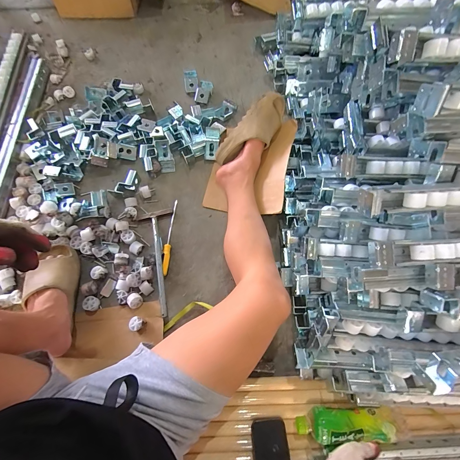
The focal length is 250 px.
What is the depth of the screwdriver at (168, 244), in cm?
71.8
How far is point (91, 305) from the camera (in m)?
0.640
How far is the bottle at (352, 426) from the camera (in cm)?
53.4
